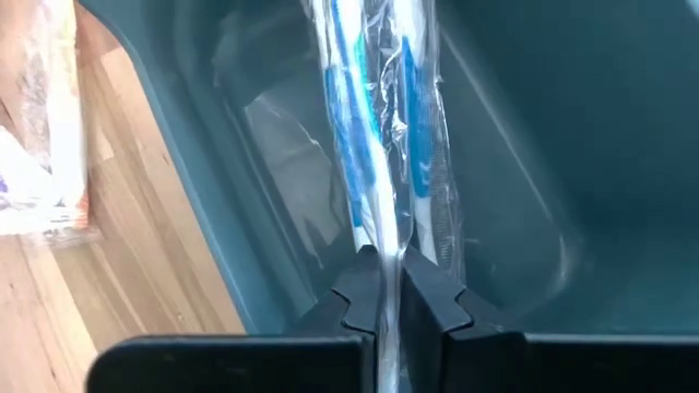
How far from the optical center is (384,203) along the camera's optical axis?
11.4cm

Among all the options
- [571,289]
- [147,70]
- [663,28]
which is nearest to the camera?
[663,28]

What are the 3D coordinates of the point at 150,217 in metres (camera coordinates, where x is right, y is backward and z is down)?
(-0.093, -0.159, 0.010)

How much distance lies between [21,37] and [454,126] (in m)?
0.211

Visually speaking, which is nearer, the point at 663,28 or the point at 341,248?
the point at 663,28

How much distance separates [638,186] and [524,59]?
6.2 centimetres

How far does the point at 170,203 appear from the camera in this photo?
16.0cm

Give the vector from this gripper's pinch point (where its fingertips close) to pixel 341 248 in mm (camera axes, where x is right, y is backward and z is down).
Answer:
(-17, -41, 4)

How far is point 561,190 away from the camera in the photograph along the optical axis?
0.145 m

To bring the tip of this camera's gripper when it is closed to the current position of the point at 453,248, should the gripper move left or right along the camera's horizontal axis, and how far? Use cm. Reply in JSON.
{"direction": "right", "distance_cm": 2.8}

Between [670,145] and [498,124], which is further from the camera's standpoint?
[498,124]

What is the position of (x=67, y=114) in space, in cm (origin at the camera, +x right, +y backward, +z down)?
(-13.4, -16.2, -3.8)

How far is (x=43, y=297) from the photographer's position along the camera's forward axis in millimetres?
153

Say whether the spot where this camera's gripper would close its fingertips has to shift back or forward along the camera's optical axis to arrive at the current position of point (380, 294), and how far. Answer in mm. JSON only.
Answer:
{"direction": "back", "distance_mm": 36}

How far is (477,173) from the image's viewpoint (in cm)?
15.2

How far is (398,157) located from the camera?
0.129 m

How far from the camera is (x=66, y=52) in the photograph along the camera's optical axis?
0.551 feet

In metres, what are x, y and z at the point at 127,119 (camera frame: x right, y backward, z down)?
(-0.109, -0.166, -0.036)

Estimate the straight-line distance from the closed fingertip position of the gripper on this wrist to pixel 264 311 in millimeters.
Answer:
43

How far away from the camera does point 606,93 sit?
115 millimetres

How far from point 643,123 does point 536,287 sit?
69 millimetres

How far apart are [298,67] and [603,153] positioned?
0.429 feet

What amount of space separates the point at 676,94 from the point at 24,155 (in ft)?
0.808

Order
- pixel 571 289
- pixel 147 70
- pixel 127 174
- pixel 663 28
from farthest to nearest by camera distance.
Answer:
pixel 127 174, pixel 571 289, pixel 147 70, pixel 663 28

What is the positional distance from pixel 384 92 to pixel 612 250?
0.343 feet

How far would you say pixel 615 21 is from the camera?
0.103 meters

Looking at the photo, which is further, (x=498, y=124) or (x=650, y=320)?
(x=498, y=124)
